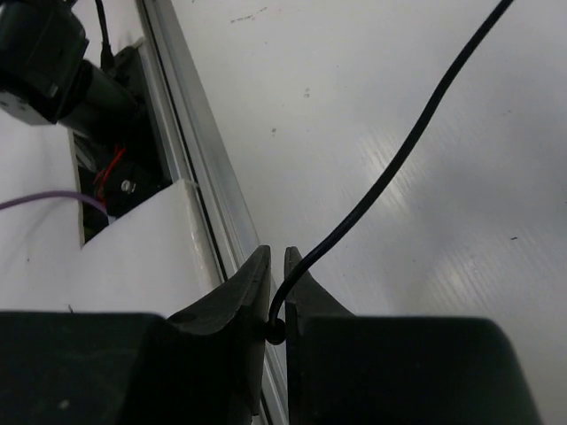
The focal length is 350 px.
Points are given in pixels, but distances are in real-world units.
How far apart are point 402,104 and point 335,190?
7.8 centimetres

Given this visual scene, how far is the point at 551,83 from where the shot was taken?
21.1 cm

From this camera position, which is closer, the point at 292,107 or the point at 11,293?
the point at 292,107

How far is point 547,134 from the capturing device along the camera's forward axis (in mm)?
204

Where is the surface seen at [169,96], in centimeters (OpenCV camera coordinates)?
(-12.5, -11.7, 35.6)

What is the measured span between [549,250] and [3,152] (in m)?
0.59

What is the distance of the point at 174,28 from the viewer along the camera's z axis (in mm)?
390

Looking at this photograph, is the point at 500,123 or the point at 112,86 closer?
the point at 500,123

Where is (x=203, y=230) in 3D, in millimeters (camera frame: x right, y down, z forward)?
(-72, 17, 284)

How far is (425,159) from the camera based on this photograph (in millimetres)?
228

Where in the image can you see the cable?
(402, 154)

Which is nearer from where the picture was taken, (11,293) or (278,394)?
(278,394)

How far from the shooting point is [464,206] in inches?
8.27

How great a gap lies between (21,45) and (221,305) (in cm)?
26.0

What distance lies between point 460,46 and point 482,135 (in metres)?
0.07

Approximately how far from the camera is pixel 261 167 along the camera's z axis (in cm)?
27.9

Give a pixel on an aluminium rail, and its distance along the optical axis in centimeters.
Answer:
[199, 150], 31.5 centimeters

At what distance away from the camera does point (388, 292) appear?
0.697 feet

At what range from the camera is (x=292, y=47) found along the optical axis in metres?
0.30
